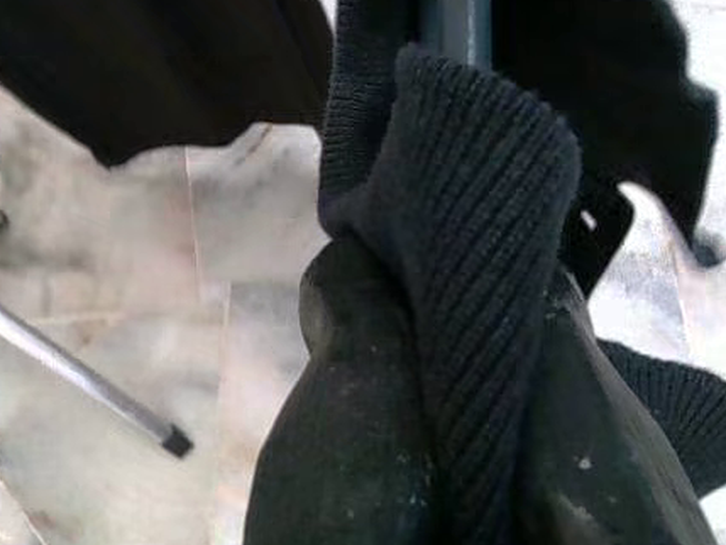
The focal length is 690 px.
**Please tell me the depth of the surface at (259, 29) as seen from the camera. In cm, please. Digits only.**
52.5

**Tell me the distance from the viewpoint to the surface at (403, 259). In cm, please. Digits only.**
6.8

**Find the real distance, not the image one, between the surface at (90, 207) and the surface at (288, 200). In cm, please. Digits only.**
29.1

